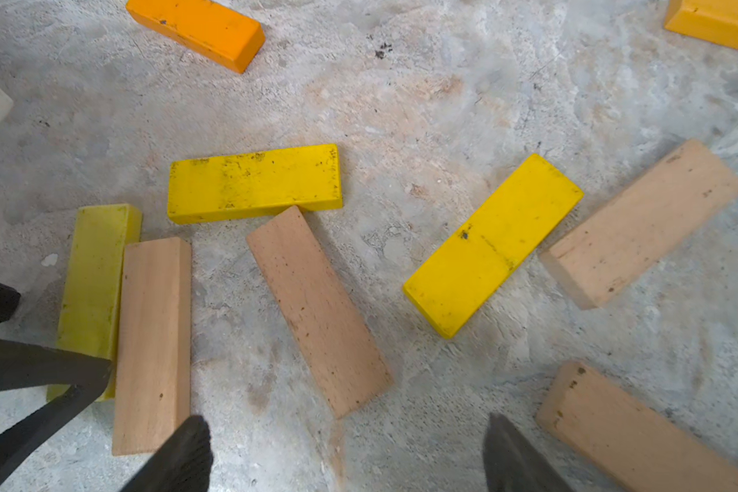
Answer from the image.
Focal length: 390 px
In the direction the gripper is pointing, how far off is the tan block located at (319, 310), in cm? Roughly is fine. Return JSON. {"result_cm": 8}
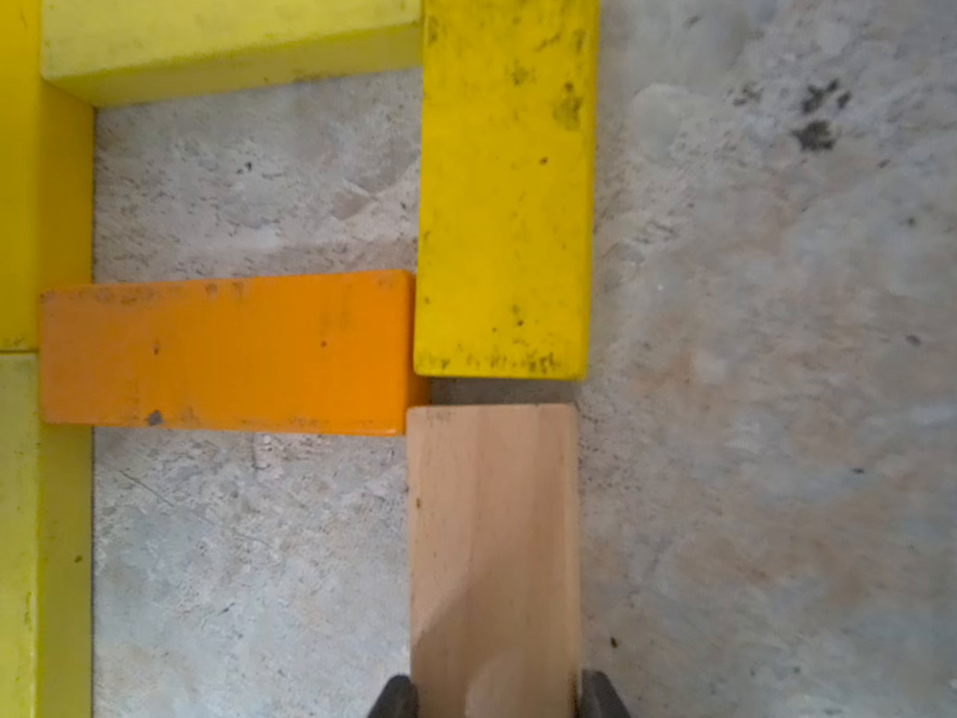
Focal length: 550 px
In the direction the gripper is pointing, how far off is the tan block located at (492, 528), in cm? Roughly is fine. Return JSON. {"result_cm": 1}
